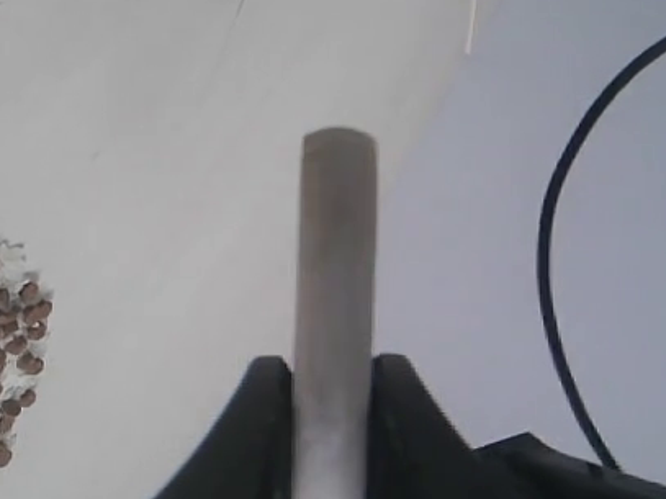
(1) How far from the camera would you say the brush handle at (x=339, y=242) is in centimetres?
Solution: Approximately 9.7 cm
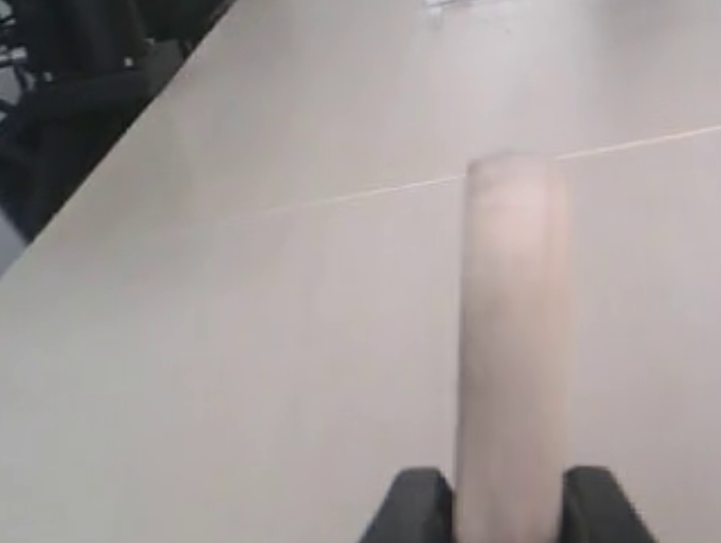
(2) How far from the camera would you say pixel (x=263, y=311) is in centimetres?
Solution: Approximately 57.5 cm
